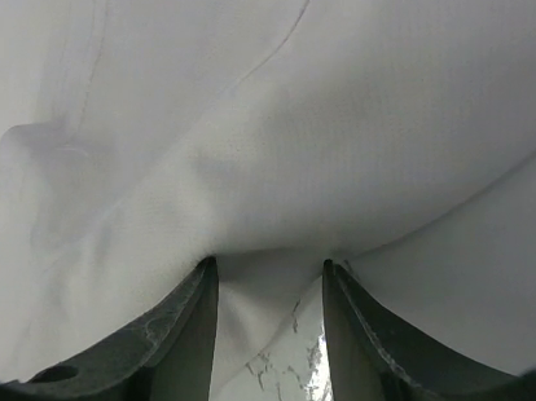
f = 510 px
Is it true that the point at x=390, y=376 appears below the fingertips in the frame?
Yes.

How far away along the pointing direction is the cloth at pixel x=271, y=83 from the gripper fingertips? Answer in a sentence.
The cloth at pixel x=271, y=83 lies ahead of the gripper tips, along the gripper axis, by 4.4 cm.

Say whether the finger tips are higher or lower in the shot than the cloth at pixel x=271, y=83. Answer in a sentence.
In the shot, the finger tips appear lower than the cloth at pixel x=271, y=83.

